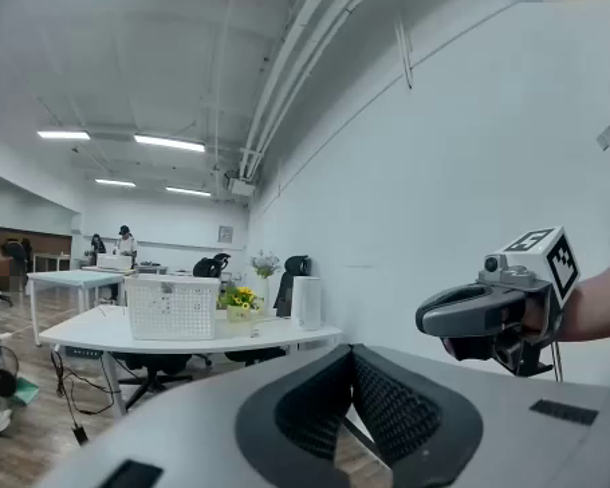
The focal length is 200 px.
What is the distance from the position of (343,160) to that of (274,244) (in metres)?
1.971

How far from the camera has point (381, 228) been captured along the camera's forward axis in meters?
0.987

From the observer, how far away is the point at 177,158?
4.763 metres

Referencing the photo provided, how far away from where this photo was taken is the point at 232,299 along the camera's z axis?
3.322 feet

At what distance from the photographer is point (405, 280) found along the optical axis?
80.5 centimetres

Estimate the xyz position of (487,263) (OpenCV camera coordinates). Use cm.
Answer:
(21.1, 2.3, 17.7)

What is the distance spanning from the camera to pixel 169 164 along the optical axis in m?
5.011

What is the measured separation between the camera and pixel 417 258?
753 mm

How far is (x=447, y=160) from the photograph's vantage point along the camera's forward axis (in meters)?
0.640

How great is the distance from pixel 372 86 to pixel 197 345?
5.675 feet

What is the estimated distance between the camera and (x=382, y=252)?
37.83 inches

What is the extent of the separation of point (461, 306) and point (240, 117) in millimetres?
4240

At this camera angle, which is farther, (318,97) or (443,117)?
(318,97)

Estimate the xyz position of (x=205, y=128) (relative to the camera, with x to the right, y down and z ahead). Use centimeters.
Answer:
(-205.7, -228.1, 369.7)

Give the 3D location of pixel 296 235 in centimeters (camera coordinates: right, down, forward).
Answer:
(-8.8, -9.3, 219.6)

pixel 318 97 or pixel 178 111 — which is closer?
pixel 318 97

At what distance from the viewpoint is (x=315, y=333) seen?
86.8 centimetres

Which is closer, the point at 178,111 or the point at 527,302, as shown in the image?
the point at 527,302

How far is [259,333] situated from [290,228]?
66.22 inches

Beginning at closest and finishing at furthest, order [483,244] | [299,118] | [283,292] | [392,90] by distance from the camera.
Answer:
[483,244]
[392,90]
[283,292]
[299,118]

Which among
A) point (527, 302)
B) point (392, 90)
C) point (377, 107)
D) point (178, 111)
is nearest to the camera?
point (527, 302)

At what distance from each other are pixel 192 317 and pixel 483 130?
4.097ft

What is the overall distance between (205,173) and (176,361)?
5.623m
